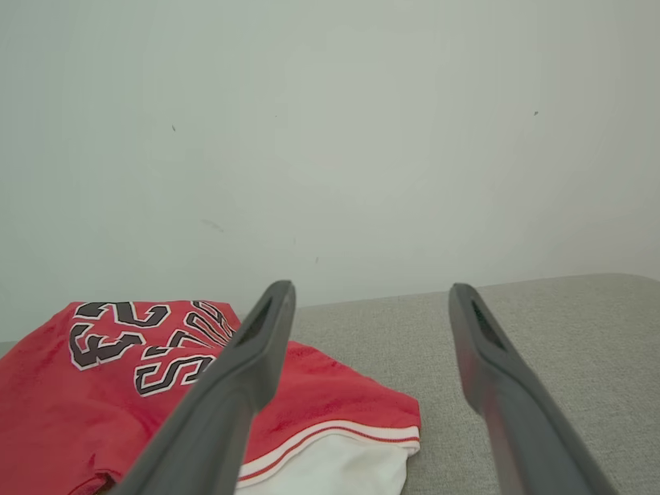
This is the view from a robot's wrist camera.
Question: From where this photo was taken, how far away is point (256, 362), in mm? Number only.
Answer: 82

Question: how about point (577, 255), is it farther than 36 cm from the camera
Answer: Yes.

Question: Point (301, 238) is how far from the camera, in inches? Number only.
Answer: 26

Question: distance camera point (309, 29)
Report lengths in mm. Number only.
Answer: 545

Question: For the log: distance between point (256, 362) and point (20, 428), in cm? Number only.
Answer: 33

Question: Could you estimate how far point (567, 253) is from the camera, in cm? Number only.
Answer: 63

